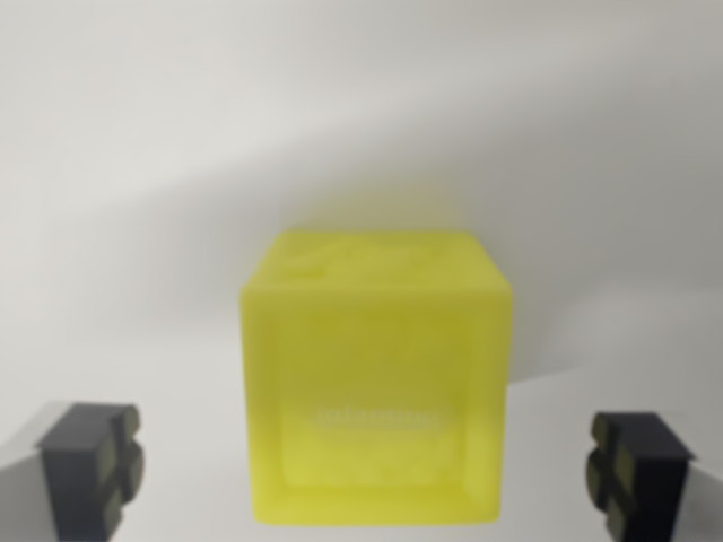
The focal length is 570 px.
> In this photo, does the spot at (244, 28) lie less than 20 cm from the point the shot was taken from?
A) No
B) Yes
B)
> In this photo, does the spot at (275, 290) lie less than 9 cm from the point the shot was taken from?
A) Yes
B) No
B)
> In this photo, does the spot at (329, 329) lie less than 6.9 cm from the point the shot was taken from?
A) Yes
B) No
B)
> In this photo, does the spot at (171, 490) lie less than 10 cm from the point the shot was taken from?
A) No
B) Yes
A)
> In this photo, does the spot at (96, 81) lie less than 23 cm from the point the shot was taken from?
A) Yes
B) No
A)
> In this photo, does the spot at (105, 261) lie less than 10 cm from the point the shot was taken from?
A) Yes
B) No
B)
